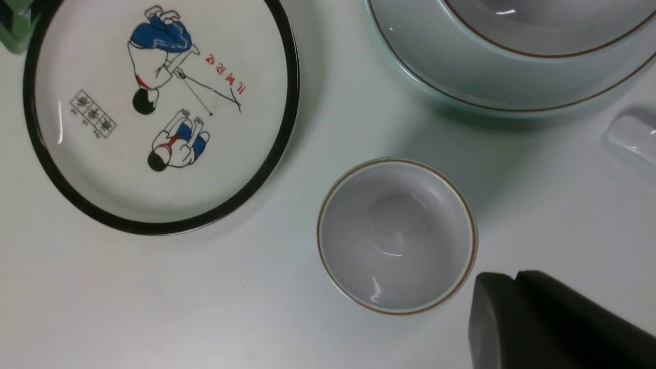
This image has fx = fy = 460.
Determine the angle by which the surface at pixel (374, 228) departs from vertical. 84 deg
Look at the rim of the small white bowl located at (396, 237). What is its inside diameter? 6.6cm
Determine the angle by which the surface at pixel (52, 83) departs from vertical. 53 deg
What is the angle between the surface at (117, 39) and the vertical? 87 deg
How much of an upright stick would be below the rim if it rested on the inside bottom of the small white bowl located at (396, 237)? 6.9cm
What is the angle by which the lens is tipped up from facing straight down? 11 deg
